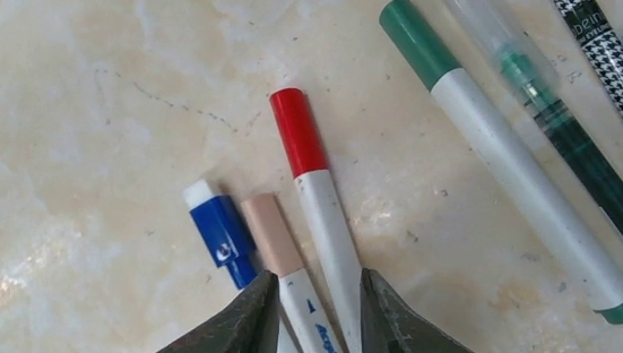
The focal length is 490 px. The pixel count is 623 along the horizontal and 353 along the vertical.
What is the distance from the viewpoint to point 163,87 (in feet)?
0.644

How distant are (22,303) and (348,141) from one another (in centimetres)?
16.2

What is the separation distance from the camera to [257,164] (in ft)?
0.602

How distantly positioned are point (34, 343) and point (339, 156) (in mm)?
159

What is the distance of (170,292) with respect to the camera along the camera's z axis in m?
0.193

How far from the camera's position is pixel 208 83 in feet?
0.625

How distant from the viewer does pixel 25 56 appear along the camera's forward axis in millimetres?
217

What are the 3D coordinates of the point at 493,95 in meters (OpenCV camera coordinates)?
(0.060, -0.026, 0.159)

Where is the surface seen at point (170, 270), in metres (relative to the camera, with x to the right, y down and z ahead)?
(-0.056, 0.038, 0.193)

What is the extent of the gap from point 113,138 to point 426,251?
13.2 cm

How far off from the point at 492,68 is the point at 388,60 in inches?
1.36

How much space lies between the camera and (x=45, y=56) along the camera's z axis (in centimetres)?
21.4

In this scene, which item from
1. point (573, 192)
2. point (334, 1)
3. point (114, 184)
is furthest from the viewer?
point (114, 184)

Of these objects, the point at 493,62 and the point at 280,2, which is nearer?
the point at 493,62

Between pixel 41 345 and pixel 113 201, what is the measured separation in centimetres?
7.4

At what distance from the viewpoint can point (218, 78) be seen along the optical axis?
189 mm

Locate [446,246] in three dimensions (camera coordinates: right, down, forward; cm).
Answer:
(4.6, 2.4, 16.2)

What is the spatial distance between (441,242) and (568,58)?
0.071 metres

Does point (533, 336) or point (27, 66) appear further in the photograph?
point (27, 66)

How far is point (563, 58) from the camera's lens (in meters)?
0.154

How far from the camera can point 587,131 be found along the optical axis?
0.494 ft

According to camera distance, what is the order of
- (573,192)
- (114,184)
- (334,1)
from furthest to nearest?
(114,184), (334,1), (573,192)

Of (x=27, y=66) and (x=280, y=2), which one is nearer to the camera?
(x=280, y=2)
